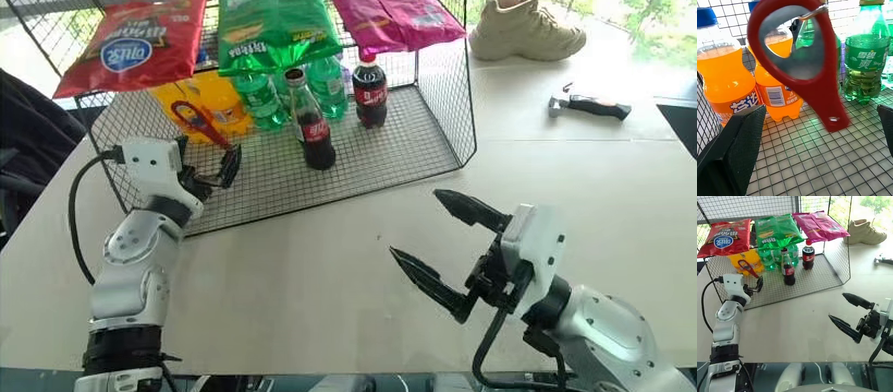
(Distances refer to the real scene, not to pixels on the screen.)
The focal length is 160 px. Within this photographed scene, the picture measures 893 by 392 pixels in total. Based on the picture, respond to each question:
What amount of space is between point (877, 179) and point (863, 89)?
143 millimetres

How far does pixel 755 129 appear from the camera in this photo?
84 mm

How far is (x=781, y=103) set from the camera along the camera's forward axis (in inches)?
8.95

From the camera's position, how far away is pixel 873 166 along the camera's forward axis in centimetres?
16.7

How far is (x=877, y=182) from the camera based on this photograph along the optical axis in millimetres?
152

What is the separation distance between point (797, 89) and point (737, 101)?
128 mm

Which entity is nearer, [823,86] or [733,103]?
[823,86]

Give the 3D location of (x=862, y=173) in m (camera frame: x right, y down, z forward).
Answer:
(0.070, 0.080, 0.162)

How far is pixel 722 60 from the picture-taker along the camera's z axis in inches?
7.05

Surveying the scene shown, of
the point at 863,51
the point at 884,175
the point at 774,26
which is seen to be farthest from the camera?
the point at 863,51

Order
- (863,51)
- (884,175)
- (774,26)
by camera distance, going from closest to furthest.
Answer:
(774,26) < (884,175) < (863,51)

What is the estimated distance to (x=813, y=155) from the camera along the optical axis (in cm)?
19.2

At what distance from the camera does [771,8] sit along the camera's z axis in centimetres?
7.5

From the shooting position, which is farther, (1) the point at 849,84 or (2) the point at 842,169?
(1) the point at 849,84

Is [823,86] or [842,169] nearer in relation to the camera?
[823,86]

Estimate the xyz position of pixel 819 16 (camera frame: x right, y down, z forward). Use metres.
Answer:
(0.012, -0.039, 0.076)

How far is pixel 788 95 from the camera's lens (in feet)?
0.733

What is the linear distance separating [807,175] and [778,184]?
0.032m

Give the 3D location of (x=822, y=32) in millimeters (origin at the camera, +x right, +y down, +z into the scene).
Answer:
(14, -33, 80)

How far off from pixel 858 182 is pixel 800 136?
9.1cm

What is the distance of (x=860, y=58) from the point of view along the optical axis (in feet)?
0.745

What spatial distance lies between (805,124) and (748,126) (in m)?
0.166

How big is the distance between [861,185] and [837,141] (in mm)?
60
